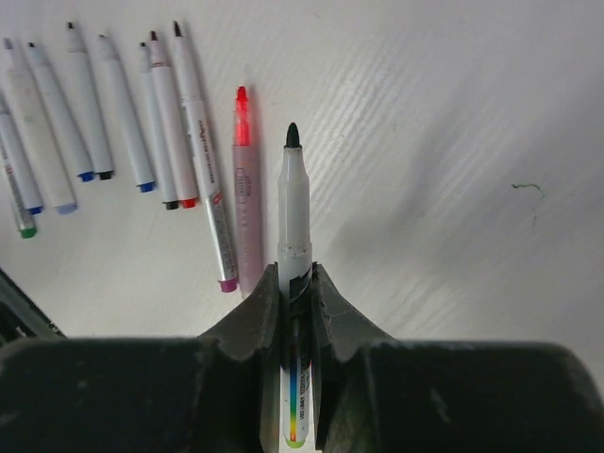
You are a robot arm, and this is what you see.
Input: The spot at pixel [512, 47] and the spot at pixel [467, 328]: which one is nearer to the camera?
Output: the spot at pixel [512, 47]
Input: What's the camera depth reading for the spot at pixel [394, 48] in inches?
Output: 5.3 inches
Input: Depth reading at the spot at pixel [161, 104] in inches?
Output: 7.2 inches
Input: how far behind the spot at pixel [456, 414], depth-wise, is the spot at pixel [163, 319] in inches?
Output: 8.4 inches
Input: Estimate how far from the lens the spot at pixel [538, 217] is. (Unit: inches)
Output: 5.1 inches
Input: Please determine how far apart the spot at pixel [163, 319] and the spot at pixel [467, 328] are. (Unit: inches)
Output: 7.3 inches
